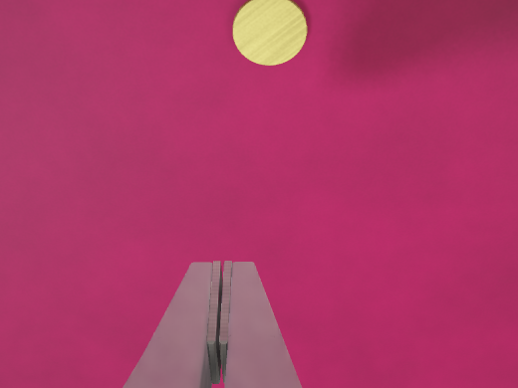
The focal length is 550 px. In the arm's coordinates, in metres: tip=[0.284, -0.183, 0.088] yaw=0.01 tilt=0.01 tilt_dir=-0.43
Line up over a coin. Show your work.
Coin: at (269, 29)
Going straight down, the gripper lands at: (231, 143)
Gap right in the picture ≈ 0.013 m
Gap up in the picture ≈ 0.042 m
Picture right, in the arm's axes = (cos(yaw), sin(yaw)) = (cos(0.01), sin(0.01)) = (1.000, 0.010)
Picture up, in the arm's axes = (-sin(yaw), cos(yaw)) = (-0.010, 1.000)
Move = gap right × picture right + gap up × picture up = 0.013 × (1.000, 0.010) + 0.042 × (-0.010, 1.000) = (0.013, 0.042) m
New position = tip + move = (0.284, -0.183) + (0.013, 0.042) = (0.297, -0.141) m
Length of the move = √(0.013² + 0.042²) = 0.044 m
Lined up to begin with (within 0.02 m)? 0.044 ≥ 0.02, so no
